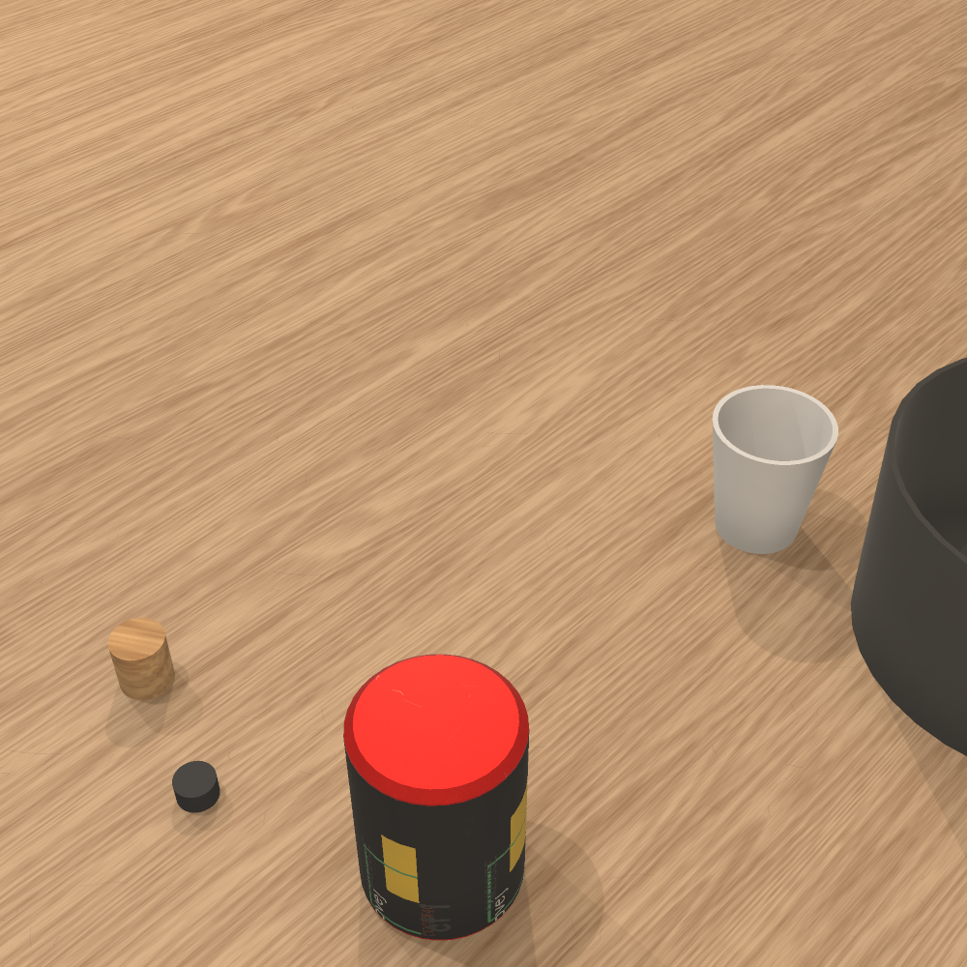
<question>How much is the distance from the surface at (368, 819) to the can near (438, 794) (centimeters)?</question>
<answer>The 3D distance between the surface at (368, 819) and the can near (438, 794) comes to 4.3 cm.</answer>
<question>What's the range from the camera to the surface at (786, 464) (centimeters)?</question>
<answer>Looking through the camera, the surface at (786, 464) is about 69.0 cm away.</answer>
<question>the depth at the cap near (195, 786) (centimeters)?</question>
<answer>Relative to the camera, the cap near (195, 786) sits at a depth of 62.1 cm.</answer>
<question>Not the pixel distance, the real one: how far is the surface at (786, 464) from the cup near (761, 486) (centimeters)?</question>
<answer>Measured point to point, the surface at (786, 464) and the cup near (761, 486) are 2.2 cm apart.</answer>
